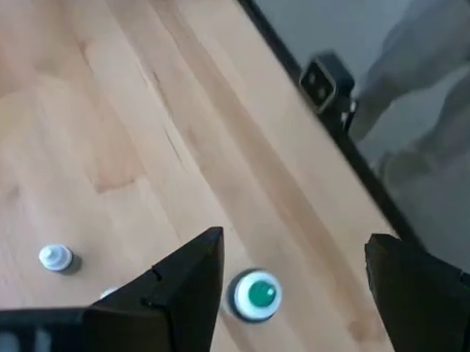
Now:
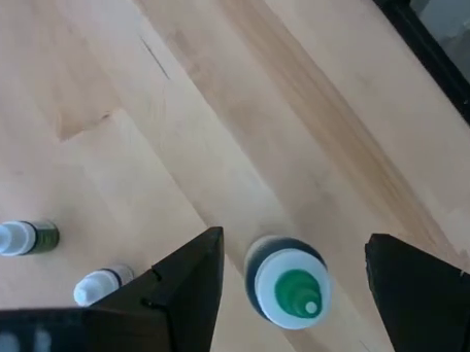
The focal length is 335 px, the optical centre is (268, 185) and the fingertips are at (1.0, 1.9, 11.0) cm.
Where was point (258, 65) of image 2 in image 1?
[244, 160]
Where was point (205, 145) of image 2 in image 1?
[201, 210]
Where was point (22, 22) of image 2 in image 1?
[83, 110]
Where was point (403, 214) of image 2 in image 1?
[337, 274]
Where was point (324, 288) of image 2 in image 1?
[276, 298]
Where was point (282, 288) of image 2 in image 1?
[252, 293]
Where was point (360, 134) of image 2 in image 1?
[311, 216]
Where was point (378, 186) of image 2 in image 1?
[321, 253]
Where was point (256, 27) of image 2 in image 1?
[245, 135]
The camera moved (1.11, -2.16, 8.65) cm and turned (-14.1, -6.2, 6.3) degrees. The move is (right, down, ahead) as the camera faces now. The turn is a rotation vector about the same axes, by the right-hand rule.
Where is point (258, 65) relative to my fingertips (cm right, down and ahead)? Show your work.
In image 1: (244, 160)
Lens distortion: small
With the camera's turn undone = (244, 160) rotated by (14.1, 6.2, -6.3) degrees = (273, 75)
Disparity in x = 273 - 258 = 15 px
Pixels from centre = 273 - 268 = 5 px
Depth = (focal length * move right - pixels from centre * move ahead) / disparity = (335 * 1.11 - 5 * 8.65) / 15 = (371.85 - 43.25) / 15 = 328.6 / 15 = 21.9 cm
Right of the camera = (x - centre x) * depth / focal length = (258 - 268) * 21.9 / 335 = -0.7 cm
Down from the camera = (y - centre y) * depth / focal length = (65 - 185) * 21.9 / 335 = -7.8 cm
Offset = (right, down, depth) - fingertips = (-0.7, -7.8, 21.9) - (1.0, 1.9, 11.0) = (-1.7, -9.7, 10.9) cm
Would the fingertips close on that exact spot? no
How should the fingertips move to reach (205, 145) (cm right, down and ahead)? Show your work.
In image 1: (201, 210)
Lens distortion: small
With the camera's turn undone = (201, 210) rotated by (14.1, 6.2, -6.3) degrees = (236, 133)
Disparity in x = 236 - 205 = 31 px
Pixels from centre = 236 - 268 = -32 px
Depth = (focal length * move right - pixels from centre * move ahead) / disparity = (335 * 1.11 - (-32) * 8.65) / 31 = (371.85 - (-276.8)) / 31 = 648.65 / 31 = 20.9 cm
Right of the camera = (x - centre x) * depth / focal length = (205 - 268) * 20.9 / 335 = -3.9 cm
Down from the camera = (y - centre y) * depth / focal length = (145 - 185) * 20.9 / 335 = -2.5 cm
Offset = (right, down, depth) - fingertips = (-3.9, -2.5, 20.9) - (1.0, 1.9, 11.0) = (-4.9, -4.4, 9.9) cm
Would the fingertips close on that exact spot? no
